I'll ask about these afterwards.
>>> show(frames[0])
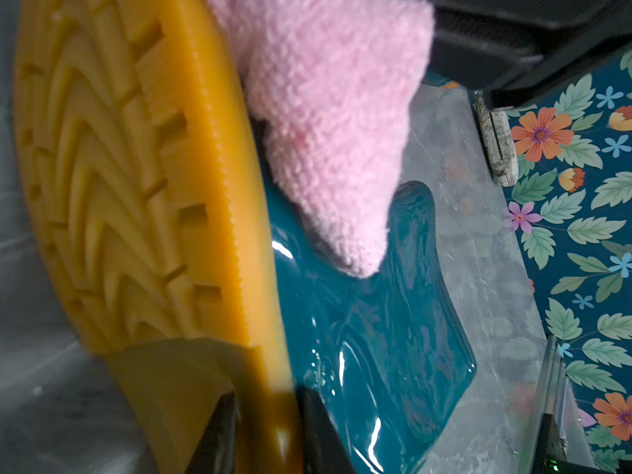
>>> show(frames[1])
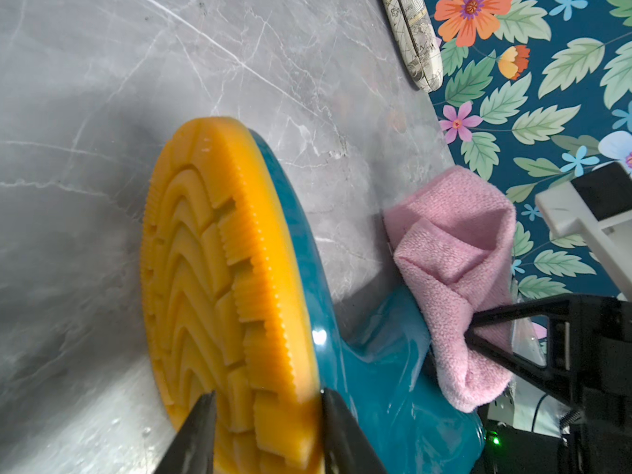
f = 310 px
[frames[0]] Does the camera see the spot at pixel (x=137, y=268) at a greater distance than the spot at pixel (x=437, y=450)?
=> no
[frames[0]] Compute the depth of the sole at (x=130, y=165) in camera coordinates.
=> roughly 0.058 m
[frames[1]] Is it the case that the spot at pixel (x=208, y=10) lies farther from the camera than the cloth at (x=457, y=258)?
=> no
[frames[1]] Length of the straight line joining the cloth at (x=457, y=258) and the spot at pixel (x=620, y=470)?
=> roughly 0.218 m
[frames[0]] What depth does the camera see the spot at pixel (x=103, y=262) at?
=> roughly 0.070 m
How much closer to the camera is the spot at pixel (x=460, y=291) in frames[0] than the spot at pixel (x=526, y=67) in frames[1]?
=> 0.145 m
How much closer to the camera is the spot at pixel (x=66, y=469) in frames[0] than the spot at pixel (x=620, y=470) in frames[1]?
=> 0.216 m
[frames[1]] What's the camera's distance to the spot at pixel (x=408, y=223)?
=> roughly 0.285 m
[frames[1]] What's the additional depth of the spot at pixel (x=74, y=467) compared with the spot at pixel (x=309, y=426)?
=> roughly 0.029 m
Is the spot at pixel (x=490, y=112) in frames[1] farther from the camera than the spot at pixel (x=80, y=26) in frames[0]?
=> yes
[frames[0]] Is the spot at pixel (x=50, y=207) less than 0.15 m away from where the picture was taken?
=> yes
